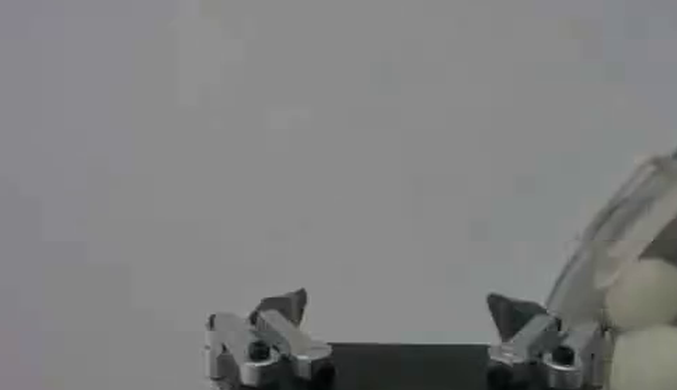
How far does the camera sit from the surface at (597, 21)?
60.9 centimeters

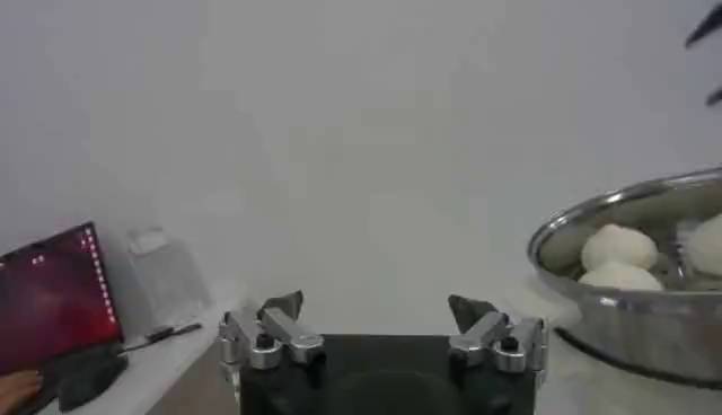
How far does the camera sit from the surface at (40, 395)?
61.5 centimeters

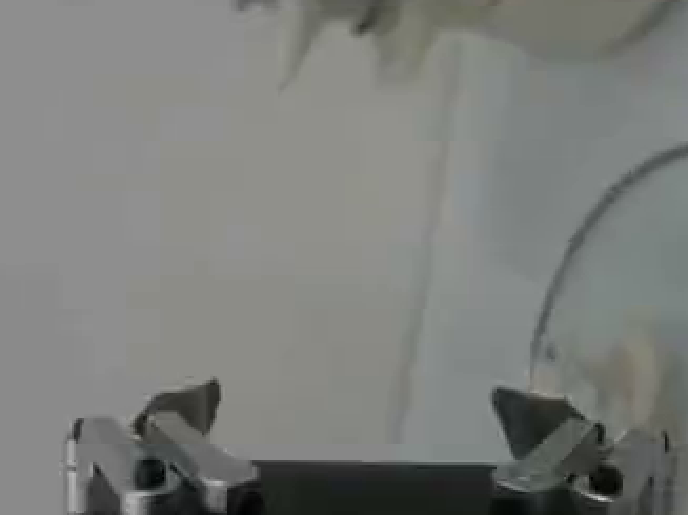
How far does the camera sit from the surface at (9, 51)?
64.7 centimeters

